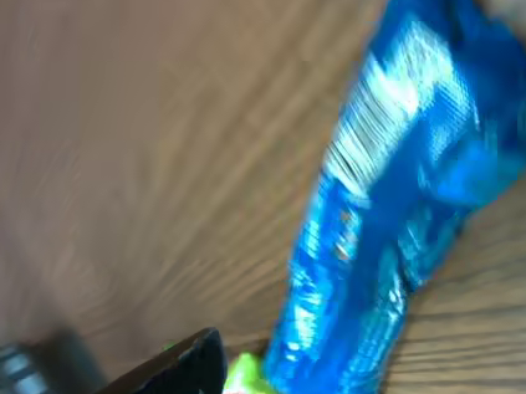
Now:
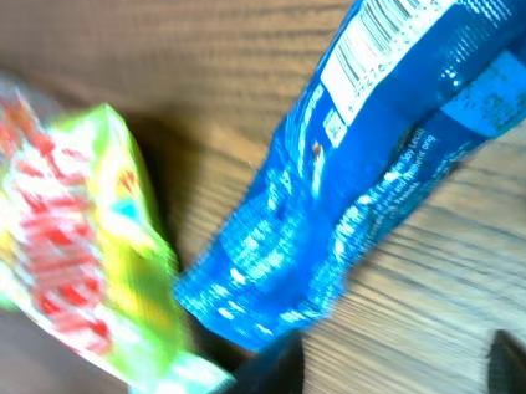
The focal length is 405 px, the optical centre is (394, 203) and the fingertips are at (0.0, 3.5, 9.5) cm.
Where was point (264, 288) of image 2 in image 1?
out of view
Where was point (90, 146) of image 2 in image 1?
[242, 386]
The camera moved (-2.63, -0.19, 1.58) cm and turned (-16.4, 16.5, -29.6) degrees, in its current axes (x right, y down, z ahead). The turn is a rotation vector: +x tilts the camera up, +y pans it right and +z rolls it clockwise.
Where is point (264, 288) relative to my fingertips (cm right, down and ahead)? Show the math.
Match in image 1: out of view, so can't triangulate
Estimated depth: about 13.8 cm
Right of the camera = (x - centre x) * depth / focal length = (264 - 394) * 13.8 / 405 = -4.4 cm
Down from the camera = (y - centre y) * depth / focal length = (288 - 203) * 13.8 / 405 = 2.9 cm
Offset = (right, down, depth) - fingertips = (-4.4, 2.9, 13.8) - (0.0, 3.5, 9.5) = (-4.4, -0.6, 4.3) cm
Between the fingers? no
